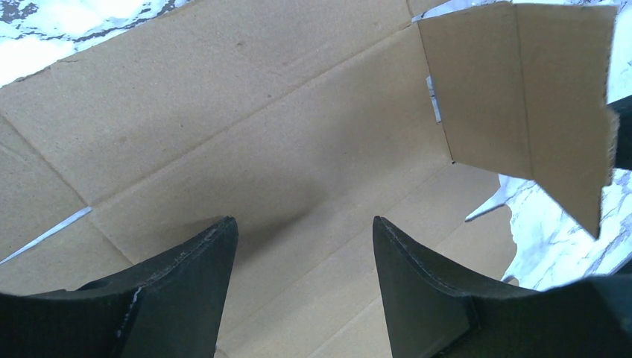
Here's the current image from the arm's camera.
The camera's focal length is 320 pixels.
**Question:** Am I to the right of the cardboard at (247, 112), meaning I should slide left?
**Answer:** Yep.

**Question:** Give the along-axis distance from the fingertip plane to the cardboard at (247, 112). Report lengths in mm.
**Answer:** 35

